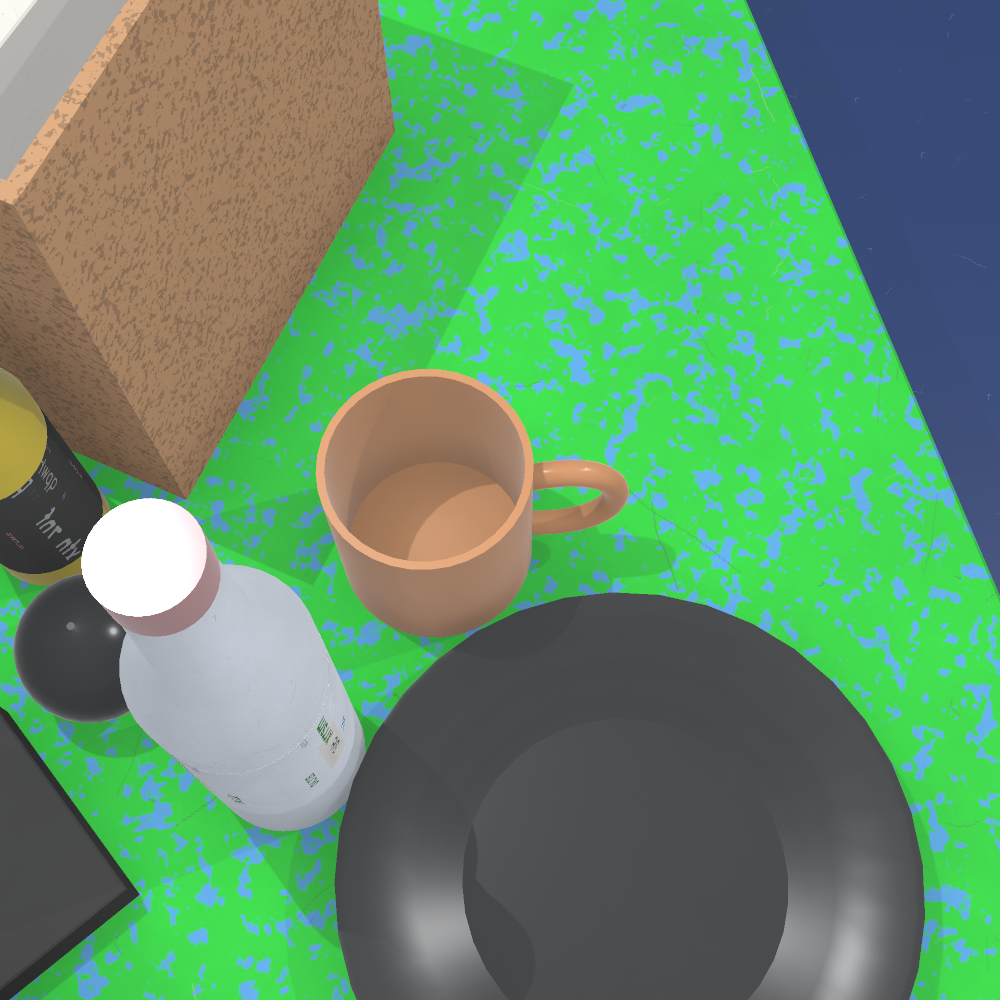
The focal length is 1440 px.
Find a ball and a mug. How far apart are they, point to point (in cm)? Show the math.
Ball: at (71, 654), depth ≈ 51.9 cm
Mug: at (443, 499), depth ≈ 59.4 cm
Offset in the image plane ≈ 14.2 cm
Depth offset = 59.4 - 51.9 = 7.5 cm
Straight-line distance = sqrt(offset in the image plane^2 + depth offset^2) = sqrt(14.2^2 + 7.5^2) = 16.1 cm
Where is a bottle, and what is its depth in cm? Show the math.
Location: (224, 668)
Edge pixels: (151, 737), (290, 588)
Span in the image = sqrt((290 - 151)^2 + (737 - 588)^2) = 204 px
Physical span ≈ 5.9 cm
Depth = focal length * physical span / span in the image = 1440 * 5.9 / 204 = 41.6 cm
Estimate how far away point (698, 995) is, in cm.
52.2
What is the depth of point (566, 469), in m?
0.522
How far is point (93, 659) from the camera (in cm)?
52.0
